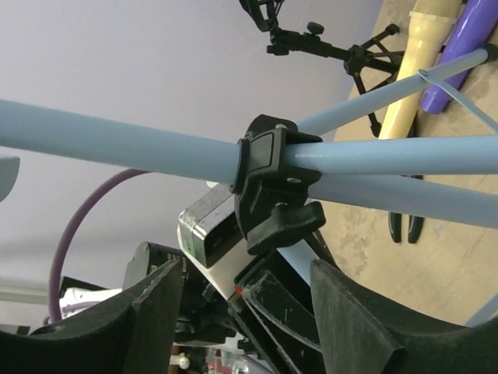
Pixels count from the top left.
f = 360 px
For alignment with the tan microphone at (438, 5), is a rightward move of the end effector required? yes
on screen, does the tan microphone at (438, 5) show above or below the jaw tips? above
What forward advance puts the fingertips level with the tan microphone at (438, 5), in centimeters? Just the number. 30.0
